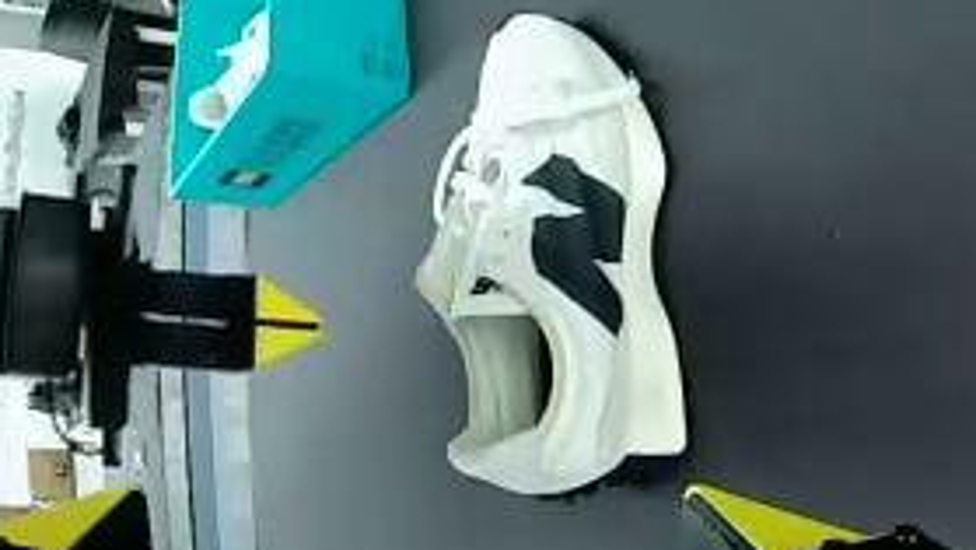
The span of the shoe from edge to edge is 0.13 m.
